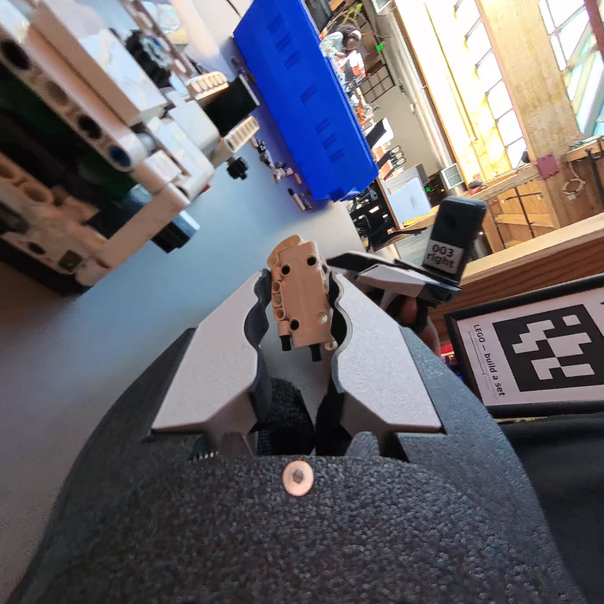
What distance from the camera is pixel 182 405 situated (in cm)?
6.7

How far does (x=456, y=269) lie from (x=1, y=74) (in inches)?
12.99

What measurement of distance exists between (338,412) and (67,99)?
0.111 meters

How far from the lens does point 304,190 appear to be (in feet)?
1.322

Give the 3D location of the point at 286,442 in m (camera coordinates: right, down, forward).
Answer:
(-0.009, 0.078, 0.140)

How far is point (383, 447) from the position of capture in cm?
6.6

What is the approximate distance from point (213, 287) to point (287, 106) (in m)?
0.364

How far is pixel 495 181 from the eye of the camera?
4842 millimetres

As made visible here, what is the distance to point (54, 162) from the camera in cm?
7.6

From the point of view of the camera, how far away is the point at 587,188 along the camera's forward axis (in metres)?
3.872

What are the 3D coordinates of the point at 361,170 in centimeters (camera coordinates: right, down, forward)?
(9.0, -19.7, 37.9)

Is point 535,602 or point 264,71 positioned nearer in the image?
point 535,602

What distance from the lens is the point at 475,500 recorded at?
0.050 m

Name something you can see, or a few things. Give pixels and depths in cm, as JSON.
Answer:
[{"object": "small tan sub-assembly", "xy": [300, 304], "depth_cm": 13.4}, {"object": "grey table", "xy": [98, 343], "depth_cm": 10.2}]

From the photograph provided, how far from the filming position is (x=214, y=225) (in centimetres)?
18.9

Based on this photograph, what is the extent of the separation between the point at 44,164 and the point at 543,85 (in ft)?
20.205

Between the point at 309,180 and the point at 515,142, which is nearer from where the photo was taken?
the point at 309,180

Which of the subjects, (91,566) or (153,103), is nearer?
(91,566)
